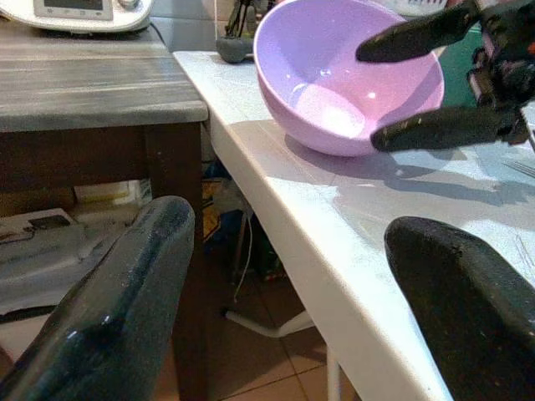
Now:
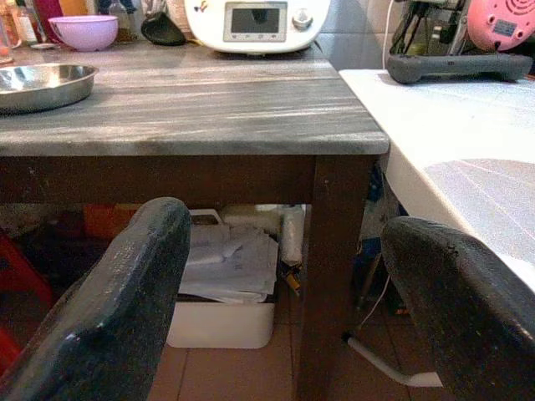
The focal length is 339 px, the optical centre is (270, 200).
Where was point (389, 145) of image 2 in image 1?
[208, 112]
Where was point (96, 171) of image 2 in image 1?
out of view
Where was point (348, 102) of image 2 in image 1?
[175, 77]
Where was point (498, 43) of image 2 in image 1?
hidden
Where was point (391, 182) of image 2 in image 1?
[216, 147]
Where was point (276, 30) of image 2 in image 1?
[100, 7]
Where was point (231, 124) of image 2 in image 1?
[42, 100]
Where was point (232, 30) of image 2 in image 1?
[46, 3]
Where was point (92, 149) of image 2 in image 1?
out of view
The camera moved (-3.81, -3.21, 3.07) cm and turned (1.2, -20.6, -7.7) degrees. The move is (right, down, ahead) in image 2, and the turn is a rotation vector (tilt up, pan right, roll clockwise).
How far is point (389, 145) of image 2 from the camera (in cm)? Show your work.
Match in image 1: (208, 112)
Lens distortion: small
Without the rotation = (208, 112) rotated by (-1.2, 20.6, 7.7) degrees = (343, 120)
Parallax in x = 343 - 389 = -46 px
Pixels from centre = 343 - 270 = 73 px
Depth = (focal length * move right - pixels from centre * move ahead) / parallax = (339 * (-3.81) - 73 * 3.07) / (-46) = (-1291.59 - 224.11) / (-46) = -1515.7 / (-46) = 33.0 cm
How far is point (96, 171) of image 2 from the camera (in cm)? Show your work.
Match in image 1: out of view, so can't triangulate
Depth by eye ~ 35.0 cm
